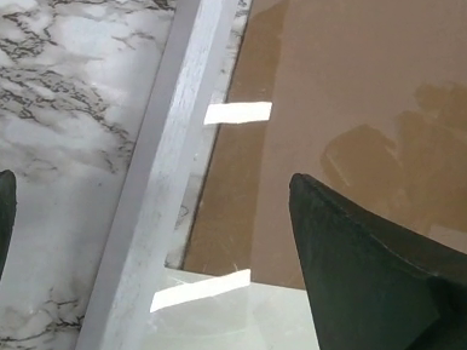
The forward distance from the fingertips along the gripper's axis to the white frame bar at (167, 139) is 0.043 meters.
